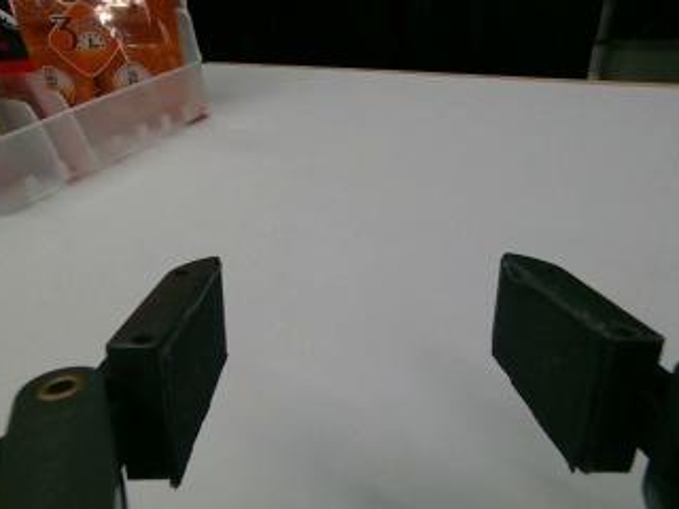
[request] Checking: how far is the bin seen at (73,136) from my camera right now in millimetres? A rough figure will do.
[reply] ~337 millimetres
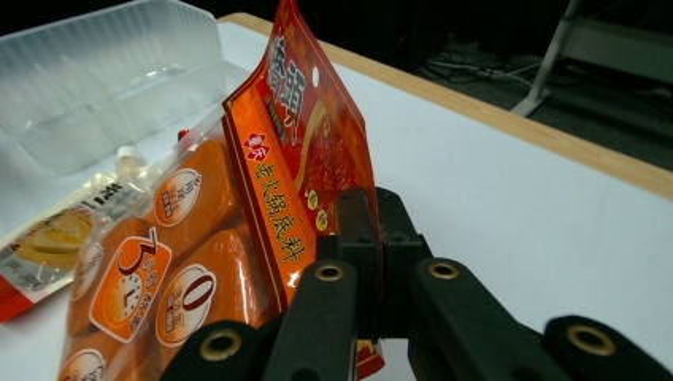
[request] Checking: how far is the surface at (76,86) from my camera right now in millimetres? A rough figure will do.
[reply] ~417 millimetres
